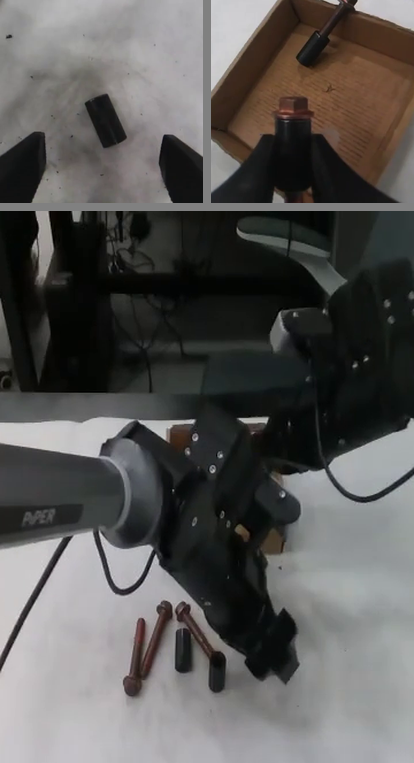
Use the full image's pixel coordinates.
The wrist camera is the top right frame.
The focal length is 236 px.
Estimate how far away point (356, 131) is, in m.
0.211
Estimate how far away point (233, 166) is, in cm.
23.1
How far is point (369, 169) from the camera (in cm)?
18.2
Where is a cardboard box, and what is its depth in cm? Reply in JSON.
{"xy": [248, 62], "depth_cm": 23.9}
